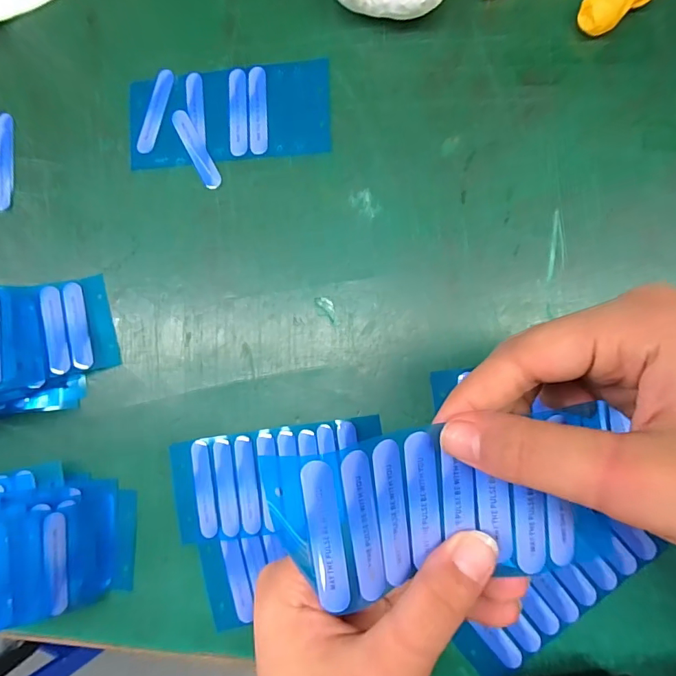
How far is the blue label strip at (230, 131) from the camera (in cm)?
26.2
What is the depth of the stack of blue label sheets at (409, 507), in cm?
15.0
